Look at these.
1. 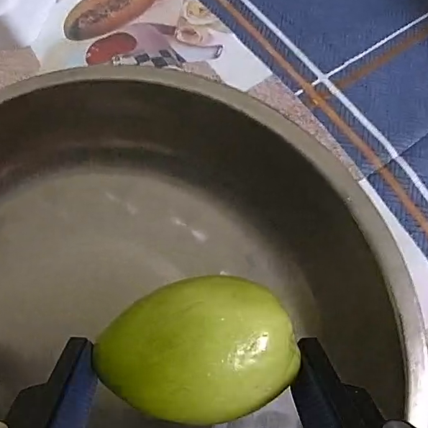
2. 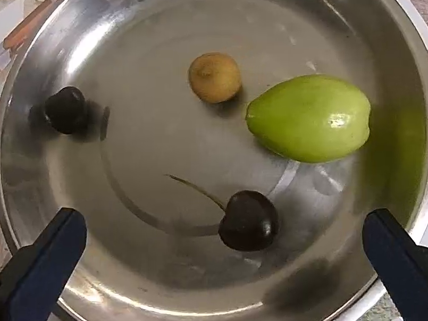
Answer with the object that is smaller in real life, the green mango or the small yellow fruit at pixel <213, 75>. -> The small yellow fruit
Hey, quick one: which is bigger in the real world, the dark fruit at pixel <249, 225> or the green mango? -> The green mango
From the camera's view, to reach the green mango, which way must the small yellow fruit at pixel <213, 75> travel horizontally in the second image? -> Right
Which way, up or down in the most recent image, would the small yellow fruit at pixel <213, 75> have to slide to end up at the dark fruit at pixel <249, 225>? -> Down
